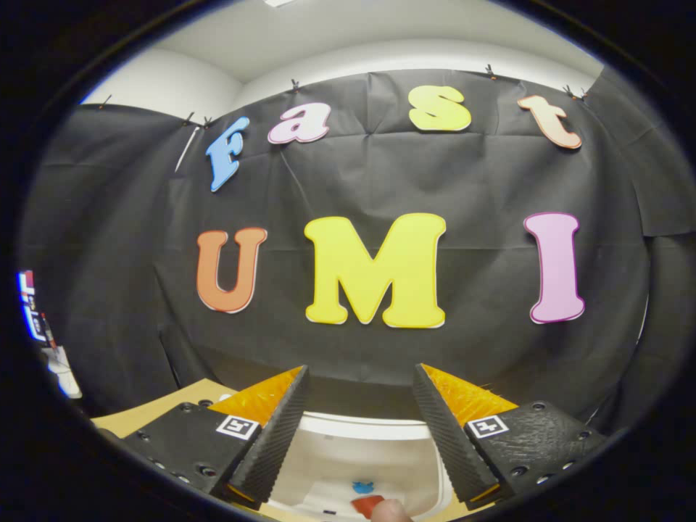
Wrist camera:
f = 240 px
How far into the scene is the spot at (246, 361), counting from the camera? The camera is 0.621 m from the spot at (246, 361).
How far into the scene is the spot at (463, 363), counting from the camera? The camera is 0.441 m from the spot at (463, 363).
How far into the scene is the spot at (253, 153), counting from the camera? The camera is 0.696 m from the spot at (253, 153).
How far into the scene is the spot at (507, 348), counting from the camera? The camera is 0.406 m from the spot at (507, 348).
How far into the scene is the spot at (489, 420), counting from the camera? The camera is 0.056 m from the spot at (489, 420).
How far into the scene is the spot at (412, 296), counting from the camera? The camera is 0.499 m from the spot at (412, 296).
